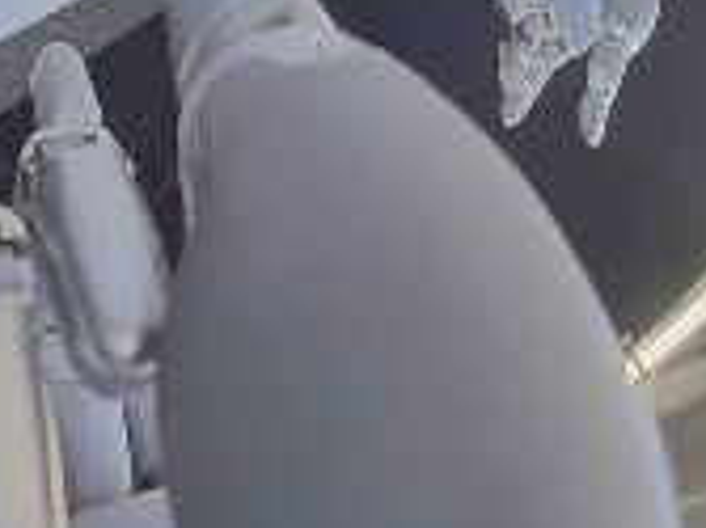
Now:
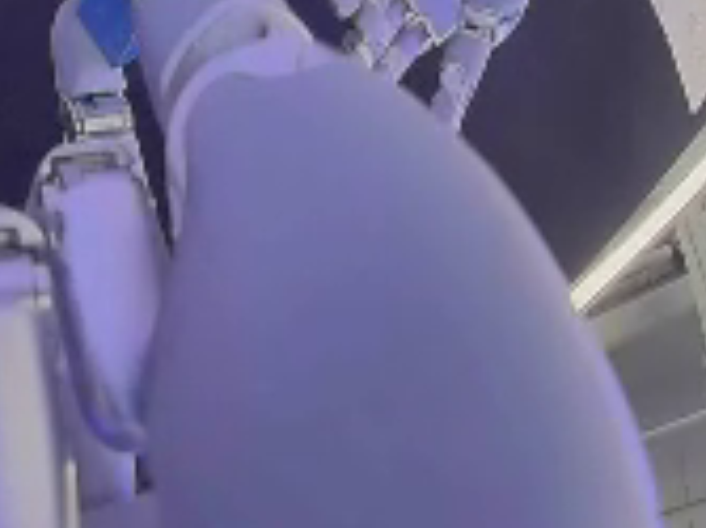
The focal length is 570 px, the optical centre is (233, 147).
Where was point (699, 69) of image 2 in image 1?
out of view
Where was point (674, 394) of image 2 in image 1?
out of view
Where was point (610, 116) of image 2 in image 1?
[704, 152]
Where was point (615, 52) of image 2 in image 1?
out of view
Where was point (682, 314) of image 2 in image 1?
out of view
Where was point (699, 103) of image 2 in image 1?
out of view
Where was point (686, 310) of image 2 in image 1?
out of view
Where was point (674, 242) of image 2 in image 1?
out of view
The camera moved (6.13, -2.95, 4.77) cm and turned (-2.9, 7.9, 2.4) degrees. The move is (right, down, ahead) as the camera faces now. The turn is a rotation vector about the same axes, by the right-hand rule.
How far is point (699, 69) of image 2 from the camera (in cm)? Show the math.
In image 1: out of view, so can't triangulate
Depth: about 105.0 cm
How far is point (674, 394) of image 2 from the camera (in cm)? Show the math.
In image 1: out of view, so can't triangulate
Depth: about 224.0 cm
